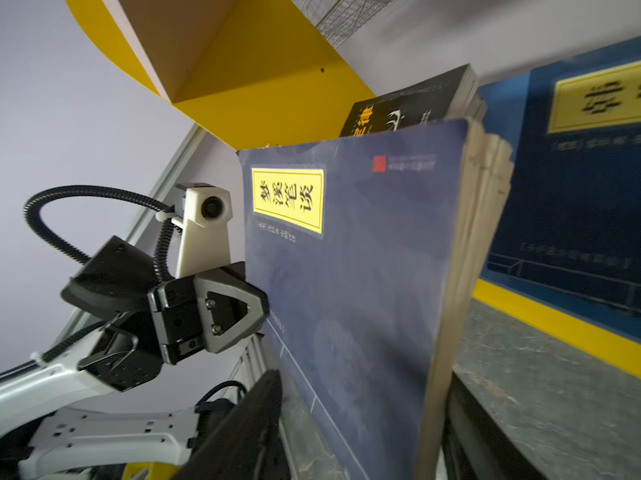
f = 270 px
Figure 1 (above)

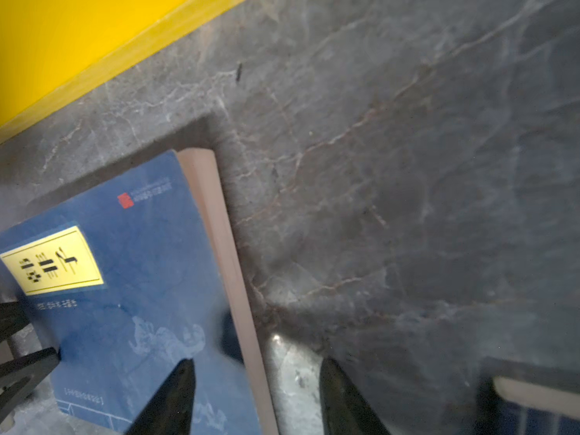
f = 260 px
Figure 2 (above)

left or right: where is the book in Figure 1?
right

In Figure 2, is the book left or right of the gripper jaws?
left

